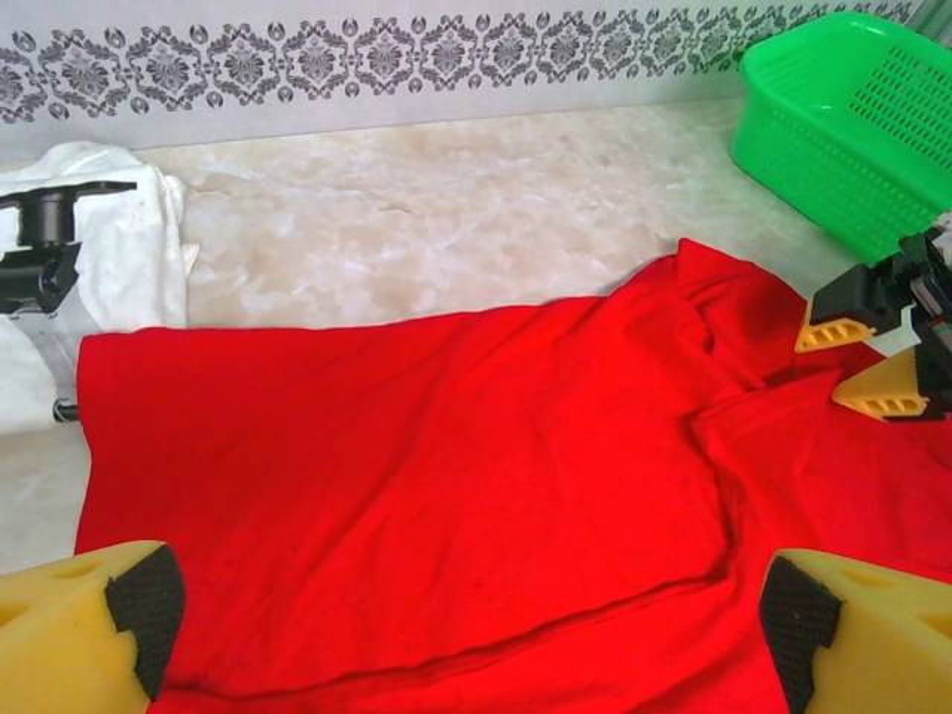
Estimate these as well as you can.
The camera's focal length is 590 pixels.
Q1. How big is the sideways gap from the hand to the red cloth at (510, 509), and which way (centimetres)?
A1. Right: 2.6 centimetres.

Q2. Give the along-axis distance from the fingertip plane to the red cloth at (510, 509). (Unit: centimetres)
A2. 22.3 centimetres.

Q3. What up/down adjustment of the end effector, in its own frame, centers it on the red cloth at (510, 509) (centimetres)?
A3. Down: 17.5 centimetres.

